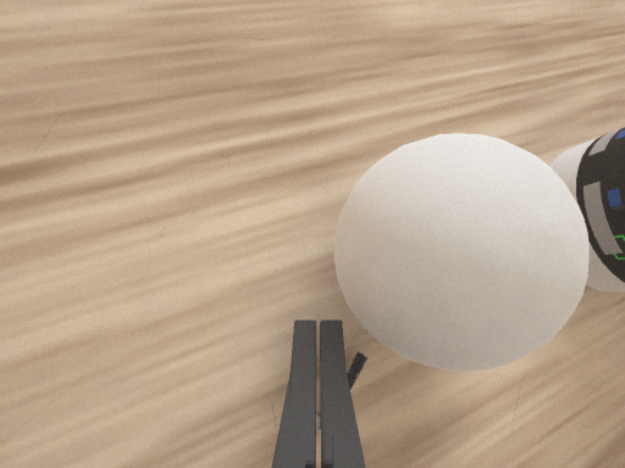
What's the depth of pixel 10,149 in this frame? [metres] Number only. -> 0.098
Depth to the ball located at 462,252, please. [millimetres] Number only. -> 69
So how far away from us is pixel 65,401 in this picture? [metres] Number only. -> 0.092
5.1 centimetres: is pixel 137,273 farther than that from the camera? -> yes
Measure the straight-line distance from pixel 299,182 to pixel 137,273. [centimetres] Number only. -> 5.6
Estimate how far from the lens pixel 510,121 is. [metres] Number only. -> 0.157
